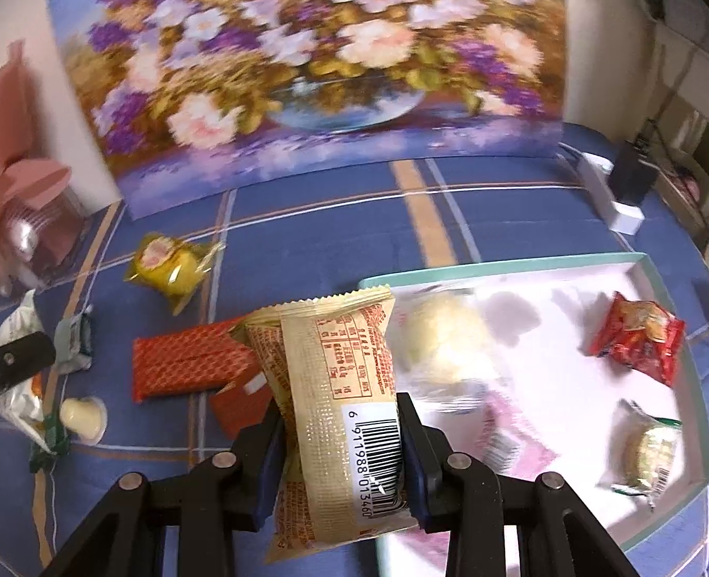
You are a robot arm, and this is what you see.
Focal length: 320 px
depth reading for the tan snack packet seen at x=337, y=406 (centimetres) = 9
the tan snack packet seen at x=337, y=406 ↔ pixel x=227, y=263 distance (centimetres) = 25
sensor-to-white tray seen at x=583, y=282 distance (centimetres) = 24
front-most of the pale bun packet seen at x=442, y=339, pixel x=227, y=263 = pale bun packet seen at x=442, y=339
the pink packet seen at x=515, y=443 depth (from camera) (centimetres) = 15
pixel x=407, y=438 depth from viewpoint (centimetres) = 8
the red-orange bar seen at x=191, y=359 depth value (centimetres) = 23
